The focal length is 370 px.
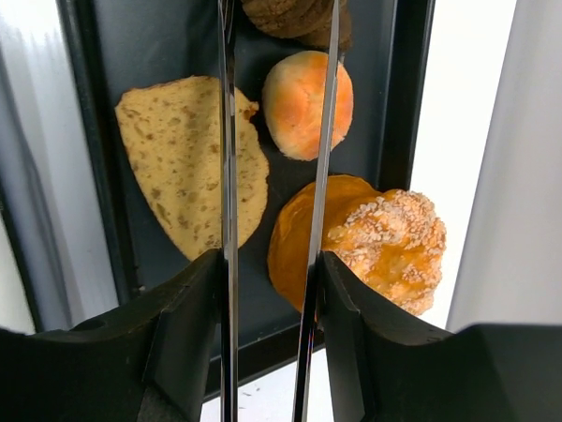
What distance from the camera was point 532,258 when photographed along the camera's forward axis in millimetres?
404

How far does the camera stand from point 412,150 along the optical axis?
0.30 metres

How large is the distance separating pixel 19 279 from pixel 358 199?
197mm

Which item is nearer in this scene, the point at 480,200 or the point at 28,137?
the point at 28,137

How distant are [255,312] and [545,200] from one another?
1.062 feet

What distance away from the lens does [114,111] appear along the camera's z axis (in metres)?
0.20

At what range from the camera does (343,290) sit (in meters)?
0.10

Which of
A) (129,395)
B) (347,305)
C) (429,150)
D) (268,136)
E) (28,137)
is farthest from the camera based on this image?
(429,150)

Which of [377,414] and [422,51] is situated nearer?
[377,414]

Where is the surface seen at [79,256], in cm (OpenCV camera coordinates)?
(-11.8, 2.7, 21.5)

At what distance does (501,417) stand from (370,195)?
0.767 feet

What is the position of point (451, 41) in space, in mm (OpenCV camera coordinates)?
(148, -147, 315)

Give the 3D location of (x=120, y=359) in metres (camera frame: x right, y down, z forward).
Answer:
(-0.026, 0.024, 0.060)

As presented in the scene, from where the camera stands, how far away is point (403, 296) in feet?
0.86

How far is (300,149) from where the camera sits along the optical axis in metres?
0.23

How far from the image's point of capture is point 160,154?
19.7 centimetres

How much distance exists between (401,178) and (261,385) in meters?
0.22

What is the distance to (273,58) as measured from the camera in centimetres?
23.4

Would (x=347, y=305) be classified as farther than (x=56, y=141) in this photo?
No

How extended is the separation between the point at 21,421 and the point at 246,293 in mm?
250

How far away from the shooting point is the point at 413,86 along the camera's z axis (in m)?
0.28

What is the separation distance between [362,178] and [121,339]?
27.3cm

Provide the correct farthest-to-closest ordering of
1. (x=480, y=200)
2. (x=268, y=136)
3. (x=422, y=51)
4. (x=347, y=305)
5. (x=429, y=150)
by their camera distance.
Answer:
(x=480, y=200), (x=429, y=150), (x=422, y=51), (x=268, y=136), (x=347, y=305)
